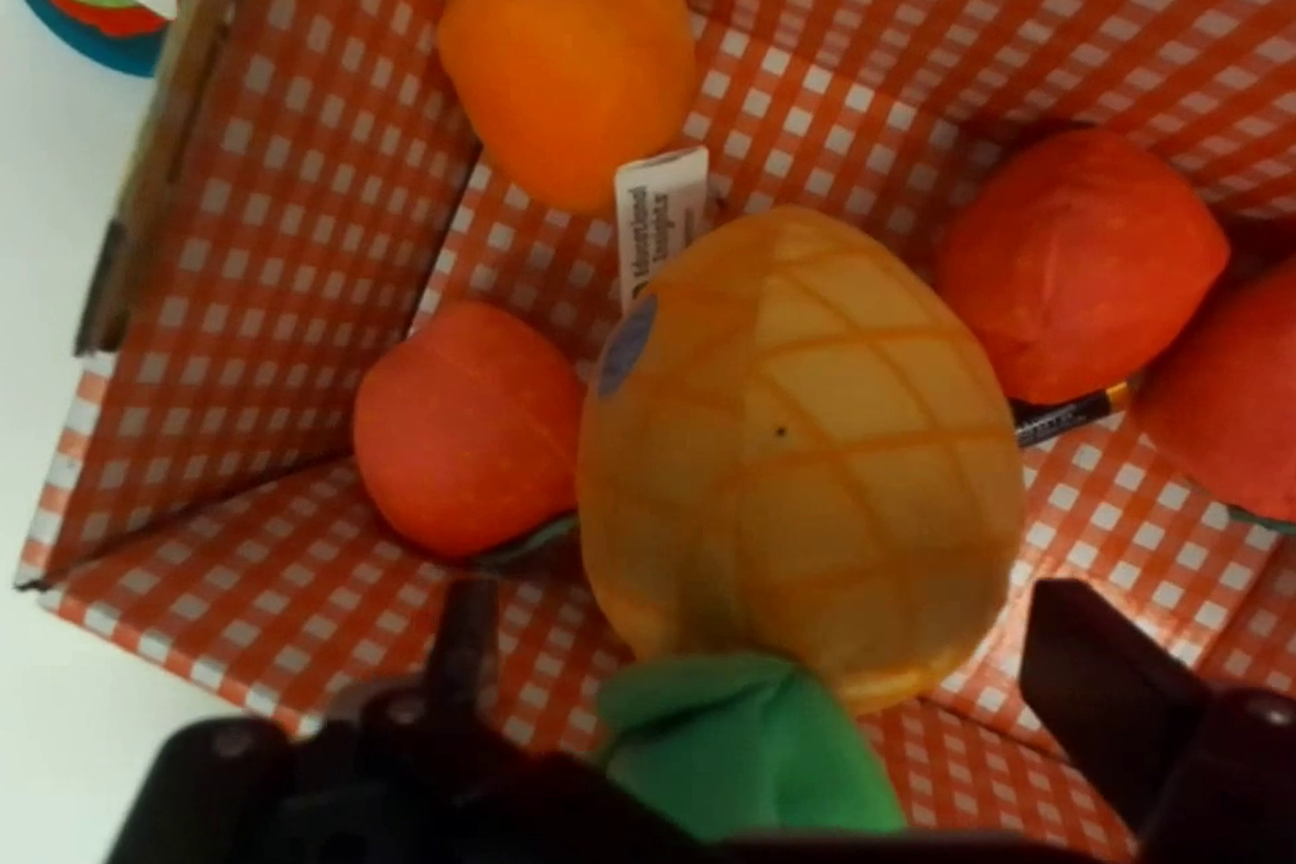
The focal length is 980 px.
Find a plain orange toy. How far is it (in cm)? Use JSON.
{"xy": [1084, 250], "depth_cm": 18.1}
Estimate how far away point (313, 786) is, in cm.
11.0
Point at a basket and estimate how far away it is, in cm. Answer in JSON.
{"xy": [315, 209], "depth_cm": 19.1}
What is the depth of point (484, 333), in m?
0.208
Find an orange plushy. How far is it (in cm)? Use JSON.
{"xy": [572, 71], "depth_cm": 18.6}
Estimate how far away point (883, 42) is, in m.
0.204
